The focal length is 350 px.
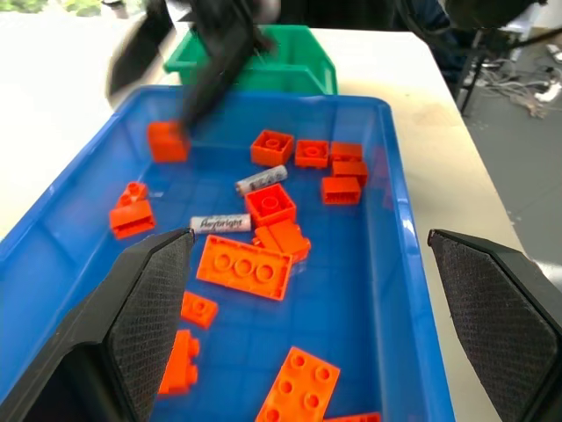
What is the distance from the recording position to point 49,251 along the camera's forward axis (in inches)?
8.16

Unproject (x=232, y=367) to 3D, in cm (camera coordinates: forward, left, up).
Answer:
(19.3, 2.7, -8.6)

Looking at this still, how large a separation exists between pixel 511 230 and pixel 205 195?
25.4 cm

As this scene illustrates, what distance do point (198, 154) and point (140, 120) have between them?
0.06 meters

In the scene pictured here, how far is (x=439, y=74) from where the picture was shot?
0.50 metres

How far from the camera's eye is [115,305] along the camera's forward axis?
0.203ft

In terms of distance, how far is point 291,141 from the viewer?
31.2 cm

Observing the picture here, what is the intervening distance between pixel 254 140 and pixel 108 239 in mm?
155

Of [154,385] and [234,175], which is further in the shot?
[234,175]

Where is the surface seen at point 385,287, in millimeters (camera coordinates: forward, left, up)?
(202, -61, -43)

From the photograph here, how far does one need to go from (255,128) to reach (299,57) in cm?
14.3

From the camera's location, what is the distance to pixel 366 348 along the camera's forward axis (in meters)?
0.20

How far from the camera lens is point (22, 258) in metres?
0.19

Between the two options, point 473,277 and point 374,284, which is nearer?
point 473,277

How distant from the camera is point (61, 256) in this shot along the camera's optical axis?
8.51 inches

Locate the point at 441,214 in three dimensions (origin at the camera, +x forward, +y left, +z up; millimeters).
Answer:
(286, -133, -1)

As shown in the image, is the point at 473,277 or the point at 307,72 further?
the point at 307,72

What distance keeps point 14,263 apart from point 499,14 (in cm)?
32.6

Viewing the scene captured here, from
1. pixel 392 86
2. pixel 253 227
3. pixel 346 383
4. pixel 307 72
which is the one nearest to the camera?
pixel 346 383

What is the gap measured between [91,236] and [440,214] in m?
0.27

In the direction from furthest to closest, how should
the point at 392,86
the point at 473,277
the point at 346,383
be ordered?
the point at 392,86
the point at 346,383
the point at 473,277

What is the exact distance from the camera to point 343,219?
27.2cm

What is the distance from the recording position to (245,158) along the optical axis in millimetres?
324
